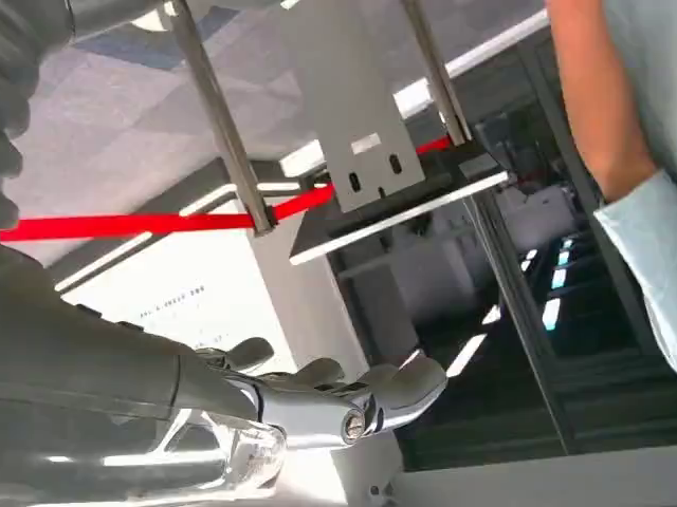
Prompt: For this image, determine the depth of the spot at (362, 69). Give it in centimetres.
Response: 109.0 centimetres

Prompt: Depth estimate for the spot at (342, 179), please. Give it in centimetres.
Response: 107.9 centimetres

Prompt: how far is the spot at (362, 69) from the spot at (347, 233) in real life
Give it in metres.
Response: 0.400 metres

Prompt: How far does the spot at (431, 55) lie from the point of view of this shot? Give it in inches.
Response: 55.4 inches

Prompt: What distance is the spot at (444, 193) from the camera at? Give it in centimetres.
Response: 99.6 centimetres

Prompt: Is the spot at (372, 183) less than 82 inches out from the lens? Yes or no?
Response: Yes

